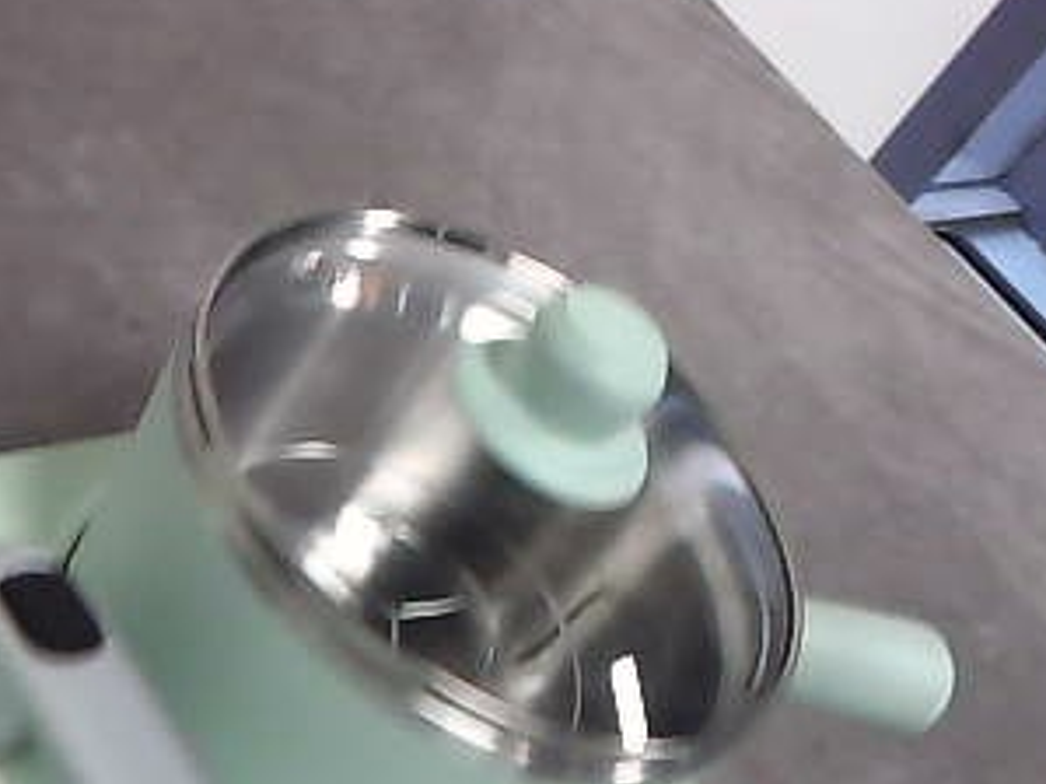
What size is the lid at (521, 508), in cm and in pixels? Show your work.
True size: about 15.0 cm
Opposite edges: (225, 271), (757, 698)
Size in the image = sqrt((757 - 225)^2 + (698 - 271)^2) = 682 px
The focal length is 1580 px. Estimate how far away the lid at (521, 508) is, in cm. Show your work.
Distance from the camera = focal length * true size / size in the image = 1580 * 15.0 / 682 = 34.8 cm
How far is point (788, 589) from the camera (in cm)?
37.3
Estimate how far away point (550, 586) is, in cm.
37.1
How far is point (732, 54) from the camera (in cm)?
100.9
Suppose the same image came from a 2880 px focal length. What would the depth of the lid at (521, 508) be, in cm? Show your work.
Distance from the camera = focal length * true size / size in the image = 2880 * 15.0 / 682 = 63.3 cm
